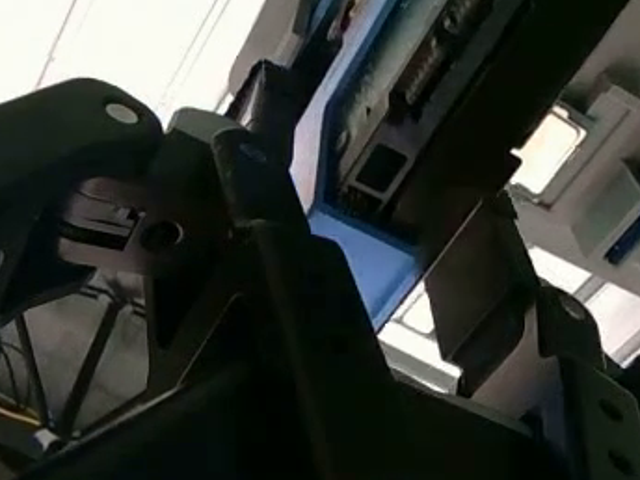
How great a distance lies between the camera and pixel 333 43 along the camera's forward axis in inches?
6.80

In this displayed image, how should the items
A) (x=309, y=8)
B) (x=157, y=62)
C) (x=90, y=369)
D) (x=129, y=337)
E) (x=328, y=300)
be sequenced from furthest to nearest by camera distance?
(x=129, y=337) → (x=90, y=369) → (x=157, y=62) → (x=309, y=8) → (x=328, y=300)

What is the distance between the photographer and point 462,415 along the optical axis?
0.09m

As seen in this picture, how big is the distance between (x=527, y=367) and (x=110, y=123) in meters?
0.07

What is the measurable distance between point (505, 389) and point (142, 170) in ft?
0.20

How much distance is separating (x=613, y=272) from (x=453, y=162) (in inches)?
8.72

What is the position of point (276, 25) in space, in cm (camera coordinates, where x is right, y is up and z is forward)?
(-1.5, 7.4, 25.2)

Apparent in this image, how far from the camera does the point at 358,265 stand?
4.69 inches

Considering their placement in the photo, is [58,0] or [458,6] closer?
[458,6]

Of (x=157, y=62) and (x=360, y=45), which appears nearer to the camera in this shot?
(x=360, y=45)

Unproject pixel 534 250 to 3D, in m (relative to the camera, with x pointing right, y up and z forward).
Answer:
(0.091, -0.004, 0.314)

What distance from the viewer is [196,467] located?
0.228 feet

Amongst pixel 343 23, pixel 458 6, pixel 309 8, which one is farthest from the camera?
pixel 309 8

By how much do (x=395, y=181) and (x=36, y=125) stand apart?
54 millimetres

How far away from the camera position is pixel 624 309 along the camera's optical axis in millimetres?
334

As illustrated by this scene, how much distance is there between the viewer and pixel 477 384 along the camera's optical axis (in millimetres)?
118

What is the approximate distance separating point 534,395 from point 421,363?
0.26 meters

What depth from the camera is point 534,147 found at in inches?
10.53

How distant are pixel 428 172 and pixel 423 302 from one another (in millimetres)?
226

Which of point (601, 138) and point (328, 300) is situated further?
point (601, 138)

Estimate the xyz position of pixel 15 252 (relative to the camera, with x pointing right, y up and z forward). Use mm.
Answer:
(-37, -1, 89)

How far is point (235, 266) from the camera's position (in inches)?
3.65

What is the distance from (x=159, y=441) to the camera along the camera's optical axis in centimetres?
7.0
